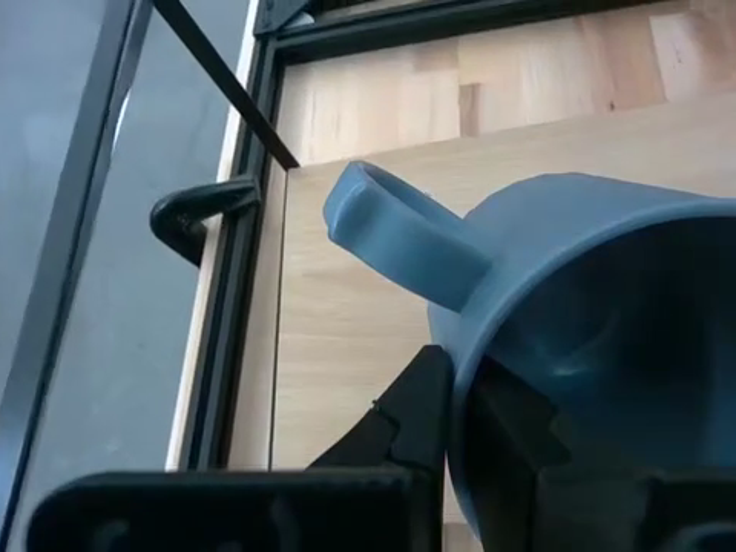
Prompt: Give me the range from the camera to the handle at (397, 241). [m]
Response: Around 0.093 m

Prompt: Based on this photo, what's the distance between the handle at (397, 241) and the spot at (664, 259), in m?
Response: Around 0.088 m

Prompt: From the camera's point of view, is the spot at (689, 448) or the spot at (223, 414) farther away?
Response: The spot at (223, 414)

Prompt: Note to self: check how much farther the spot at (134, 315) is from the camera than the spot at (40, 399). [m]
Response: Around 1.330 m

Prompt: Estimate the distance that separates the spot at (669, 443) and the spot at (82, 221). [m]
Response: Around 0.178 m

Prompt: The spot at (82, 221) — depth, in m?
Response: Around 0.147 m

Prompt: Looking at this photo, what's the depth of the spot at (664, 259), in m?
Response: Around 0.134 m

